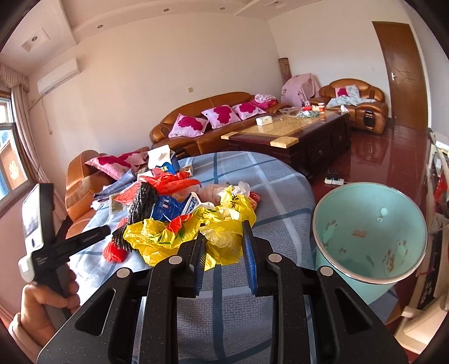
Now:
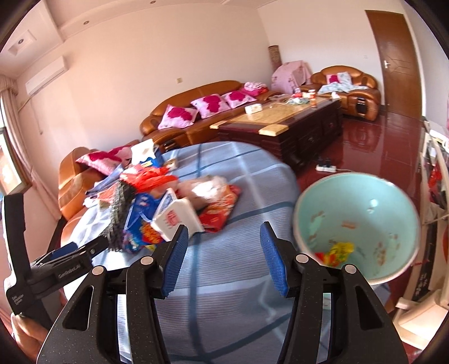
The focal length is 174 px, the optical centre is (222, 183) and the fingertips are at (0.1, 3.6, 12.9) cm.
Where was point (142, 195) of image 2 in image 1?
[164, 198]
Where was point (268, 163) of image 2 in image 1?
[285, 172]
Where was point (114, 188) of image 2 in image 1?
[133, 190]
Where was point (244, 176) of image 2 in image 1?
[263, 184]
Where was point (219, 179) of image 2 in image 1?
[245, 184]
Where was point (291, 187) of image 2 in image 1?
[309, 195]
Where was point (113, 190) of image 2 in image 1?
[131, 192]
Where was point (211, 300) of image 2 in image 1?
[236, 301]
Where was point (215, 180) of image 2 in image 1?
[240, 185]
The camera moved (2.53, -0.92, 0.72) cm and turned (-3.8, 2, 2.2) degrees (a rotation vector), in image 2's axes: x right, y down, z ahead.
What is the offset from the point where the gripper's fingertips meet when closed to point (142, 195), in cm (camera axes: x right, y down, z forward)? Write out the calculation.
Match in image 1: (164, 198)
Lens distortion: too large to triangulate
Estimated depth ≈ 24.4 cm
Right of the camera ≈ -12.1 cm
Down from the camera ≈ 1.8 cm
From the fingertips = (right, down, depth) − fingertips = (-12.1, 1.8, 24.4) − (0.1, 3.6, 12.9) = (-12.2, -1.8, 11.5) cm
Between the fingers? no
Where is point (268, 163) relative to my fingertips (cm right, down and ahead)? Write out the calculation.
Match in image 1: (285, 172)
Lens distortion: too large to triangulate
Estimated depth ≈ 33.9 cm
Right of the camera ≈ 9.3 cm
Down from the camera ≈ -4.2 cm
From the fingertips = (right, down, depth) − fingertips = (9.3, -4.2, 33.9) − (0.1, 3.6, 12.9) = (9.2, -7.8, 21.0) cm
Between the fingers? no
